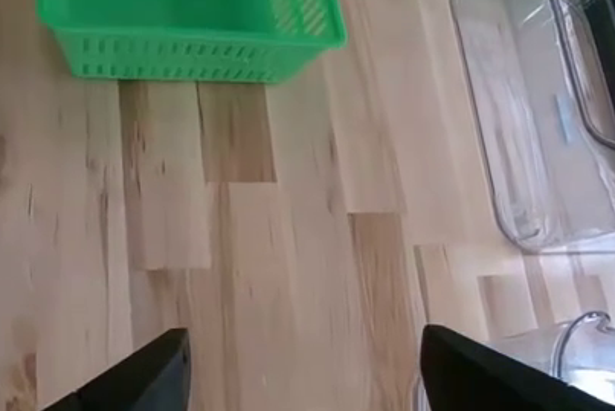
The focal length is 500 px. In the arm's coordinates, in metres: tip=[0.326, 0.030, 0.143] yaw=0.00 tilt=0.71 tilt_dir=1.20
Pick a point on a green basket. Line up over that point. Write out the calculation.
Green basket: pixel (138, 32)
Going straight down, the gripper lands at: (196, 383)
Gap right in the picture ≈ -0.045 m
Gap up in the picture ≈ 0.155 m
Picture right, in the arm's axes = (cos(yaw), sin(yaw)) = (cos(0.00), sin(0.00)) = (1.000, 0.000)
Picture up, in the arm's axes = (-sin(yaw), cos(yaw)) = (0.000, 1.000)
Move = gap right × picture right + gap up × picture up = -0.045 × (1.000, 0.000) + 0.155 × (0.000, 1.000) = (-0.045, 0.155) m
New position = tip + move = (0.326, 0.030) + (-0.045, 0.155) = (0.281, 0.185) m
Distance to move = √((-0.045)² + 0.155²) = 0.161 m
Already lined up (within 0.02 m)? 0.161 ≥ 0.02, so no
